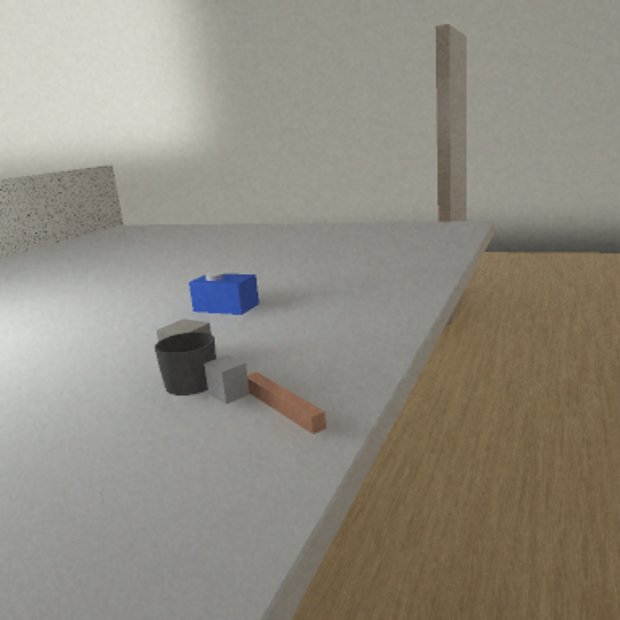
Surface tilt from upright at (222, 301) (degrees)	0°
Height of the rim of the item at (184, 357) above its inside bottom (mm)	40 millimeters
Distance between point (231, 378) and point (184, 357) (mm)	51 millimeters
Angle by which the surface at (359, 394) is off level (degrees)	0°
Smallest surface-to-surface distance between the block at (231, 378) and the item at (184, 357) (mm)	6 millimeters
